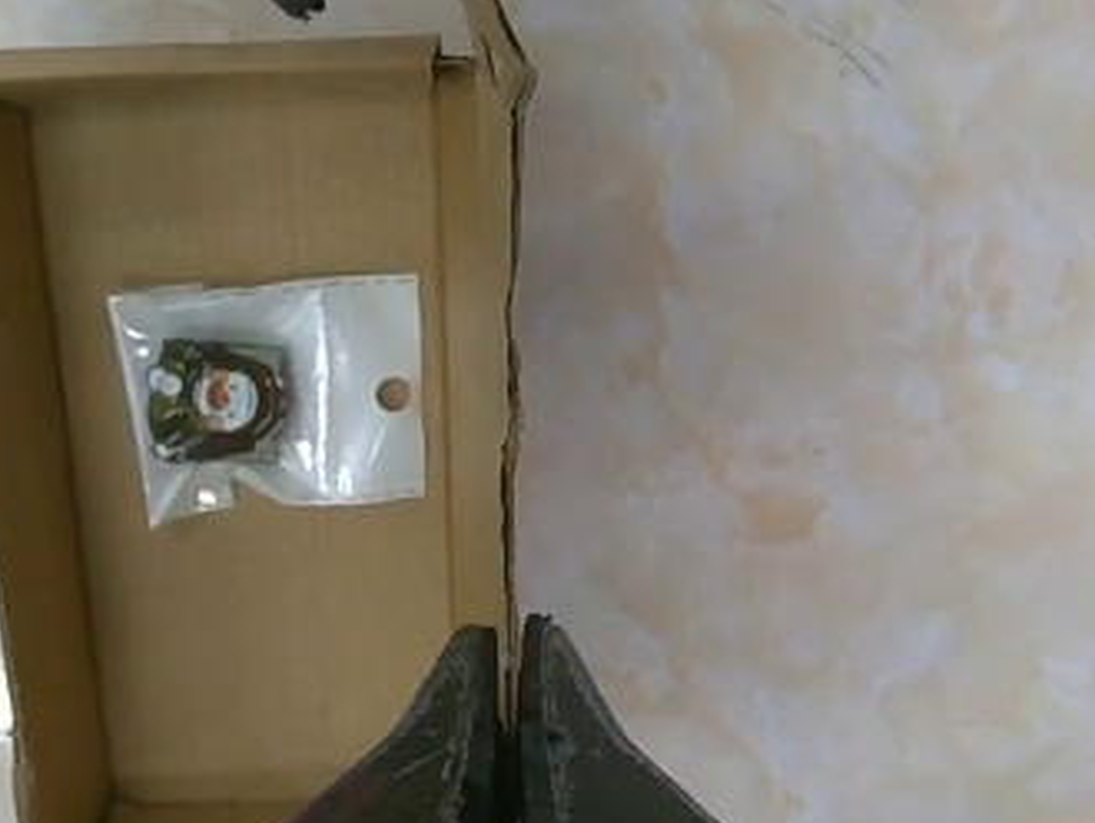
### Estimate the distance from the camera to the small plastic packet at (277, 389).
1) 28.8cm
2) 12.5cm
3) 43.7cm
4) 19.0cm
1

### Planning a pinch grasp: is the small plastic packet at (277, 389) narrower than the 10cm finger gap?
1) Yes
2) No
1

### I'd like the distance from the camera to the box at (210, 662).
1) 30.9cm
2) 14.6cm
3) 138.4cm
4) 65.4cm
1

